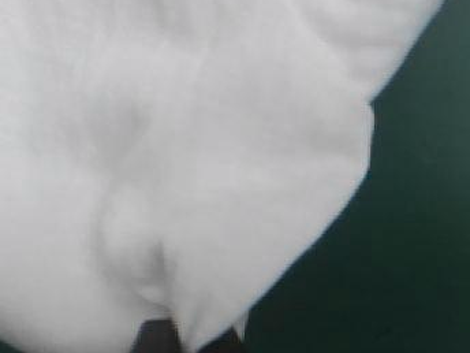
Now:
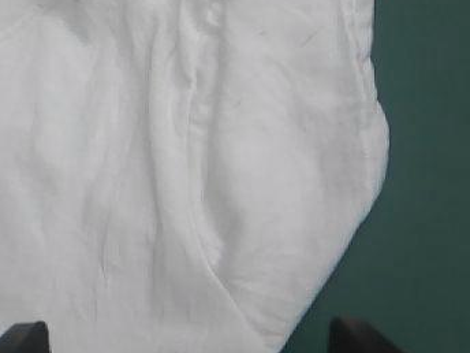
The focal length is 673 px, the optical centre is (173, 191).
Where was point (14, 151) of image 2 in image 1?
out of view
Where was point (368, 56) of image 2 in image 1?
out of view
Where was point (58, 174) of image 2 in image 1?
out of view
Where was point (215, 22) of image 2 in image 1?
out of view
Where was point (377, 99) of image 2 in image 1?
out of view
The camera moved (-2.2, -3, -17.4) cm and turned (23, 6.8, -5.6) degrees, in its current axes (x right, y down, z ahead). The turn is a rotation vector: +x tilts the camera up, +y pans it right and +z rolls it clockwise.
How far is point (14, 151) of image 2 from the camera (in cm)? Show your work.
In image 1: out of view, so can't triangulate
Depth by eye ≈ 34.7 cm
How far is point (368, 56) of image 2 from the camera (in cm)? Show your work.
In image 1: out of view, so can't triangulate
Depth by eye ≈ 33.5 cm
